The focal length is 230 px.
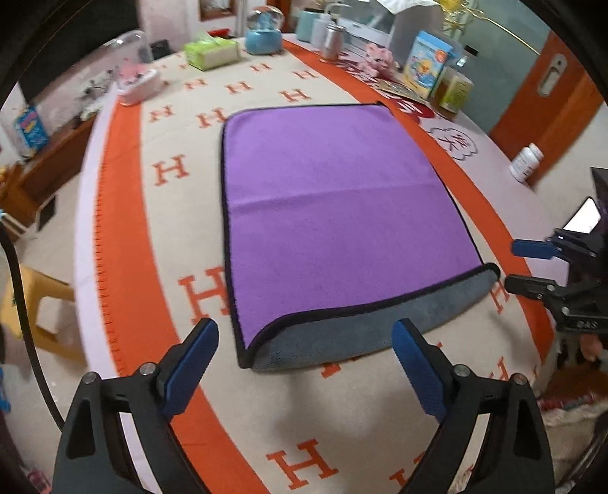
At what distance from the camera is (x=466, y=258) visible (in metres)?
0.23

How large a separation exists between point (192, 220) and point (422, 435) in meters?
0.32

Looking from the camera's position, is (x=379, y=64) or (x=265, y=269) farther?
(x=379, y=64)

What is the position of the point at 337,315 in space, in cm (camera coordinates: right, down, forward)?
(2.7, 4.5, 17.6)

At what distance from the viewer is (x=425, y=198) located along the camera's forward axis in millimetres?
259

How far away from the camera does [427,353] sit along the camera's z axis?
0.08 metres

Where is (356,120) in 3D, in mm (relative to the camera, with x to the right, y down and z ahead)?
(82, -210, 308)

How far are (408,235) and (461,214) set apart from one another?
0.12m

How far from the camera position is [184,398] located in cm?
6.9

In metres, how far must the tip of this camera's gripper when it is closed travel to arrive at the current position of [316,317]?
0.04

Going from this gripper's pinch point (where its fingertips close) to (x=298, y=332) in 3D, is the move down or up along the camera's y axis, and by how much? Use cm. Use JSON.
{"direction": "down", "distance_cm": 1.9}

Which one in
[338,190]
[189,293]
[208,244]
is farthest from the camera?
[338,190]

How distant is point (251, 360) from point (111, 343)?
149mm

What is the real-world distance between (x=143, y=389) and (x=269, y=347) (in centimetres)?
10.6

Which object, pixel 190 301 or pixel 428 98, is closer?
pixel 190 301

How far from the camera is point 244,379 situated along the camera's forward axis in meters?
0.17

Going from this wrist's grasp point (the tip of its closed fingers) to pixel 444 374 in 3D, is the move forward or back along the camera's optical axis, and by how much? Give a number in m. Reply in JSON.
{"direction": "back", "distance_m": 0.066}

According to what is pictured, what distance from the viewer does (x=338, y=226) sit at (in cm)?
22.7

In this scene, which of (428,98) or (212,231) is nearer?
(212,231)

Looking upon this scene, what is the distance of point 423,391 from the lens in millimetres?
72

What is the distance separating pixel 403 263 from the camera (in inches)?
8.63

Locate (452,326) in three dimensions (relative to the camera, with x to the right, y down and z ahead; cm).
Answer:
(15.7, 7.3, 20.1)

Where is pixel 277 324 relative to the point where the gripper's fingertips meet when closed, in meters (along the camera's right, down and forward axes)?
(-0.017, 0.012, 0.027)

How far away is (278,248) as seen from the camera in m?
0.21

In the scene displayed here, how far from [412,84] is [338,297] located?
58.5cm

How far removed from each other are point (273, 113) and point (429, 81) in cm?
40.5

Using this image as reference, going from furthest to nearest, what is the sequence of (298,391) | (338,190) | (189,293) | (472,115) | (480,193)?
1. (472,115)
2. (480,193)
3. (338,190)
4. (189,293)
5. (298,391)
